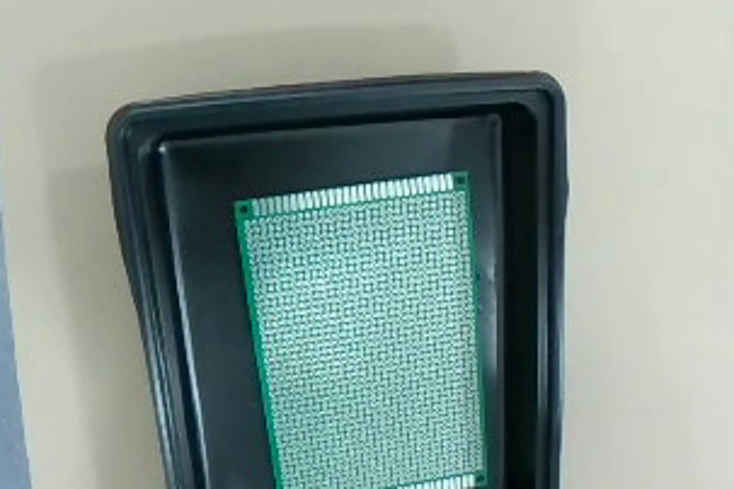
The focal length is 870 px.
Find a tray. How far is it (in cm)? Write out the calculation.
Location: (175, 390)
Edges: (151, 377), (562, 331)
Apparent span = sqrt((562 - 151)**2 + (377 - 331)**2) = 414 px
True span ~ 13.1 cm
Depth = focal length * true span / apparent span = 870 * 13.1 / 414 = 27.5 cm
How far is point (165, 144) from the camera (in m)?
0.264
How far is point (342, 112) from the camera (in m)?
0.249
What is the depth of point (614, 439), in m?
0.327
